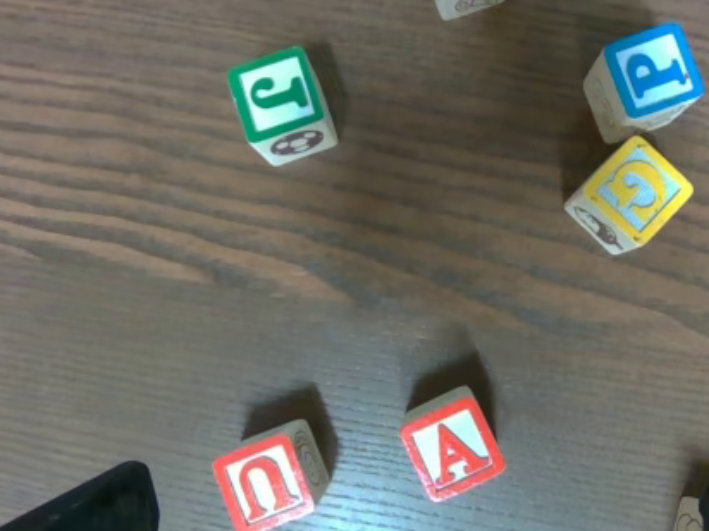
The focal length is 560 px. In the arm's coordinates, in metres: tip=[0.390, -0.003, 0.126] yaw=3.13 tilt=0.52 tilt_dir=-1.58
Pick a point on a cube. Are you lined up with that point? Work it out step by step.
Cube: pixel (448, 452)
Going straight down, the gripper lands at: (421, 408)
Error right in the picture ≈ 0.010 m
Error up in the picture ≈ -0.014 m
Picture right, in the arm's axes = (cos(yaw), sin(yaw)) = (cos(3.13), sin(3.13)) = (-1.000, 0.012)
Picture up, in the arm's axes = (-sin(yaw), cos(yaw)) = (-0.012, -1.000)
Move = error right × picture right + error up × picture up = 0.010 × (-1.000, 0.012) + (-0.014) × (-0.012, -1.000) = (-0.010, 0.014) m
New position = tip + move = (0.390, -0.003) + (-0.010, 0.014) = (0.380, 0.011) m
Length of the move = √((-0.010)² + 0.014²) = 0.017 m
Lined up (within 0.02 m)? 0.017 < 0.02, so yes
